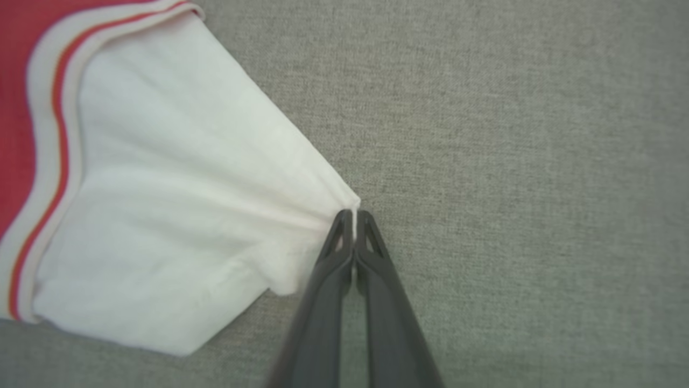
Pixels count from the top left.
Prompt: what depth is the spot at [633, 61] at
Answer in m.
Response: 0.109 meters

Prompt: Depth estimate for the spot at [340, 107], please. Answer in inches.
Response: 4.1 inches

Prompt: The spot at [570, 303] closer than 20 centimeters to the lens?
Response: yep

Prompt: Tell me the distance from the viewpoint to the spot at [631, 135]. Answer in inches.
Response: 4.1 inches

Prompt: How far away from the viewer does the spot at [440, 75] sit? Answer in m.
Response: 0.107 meters

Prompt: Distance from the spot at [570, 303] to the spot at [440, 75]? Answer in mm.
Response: 100 millimeters

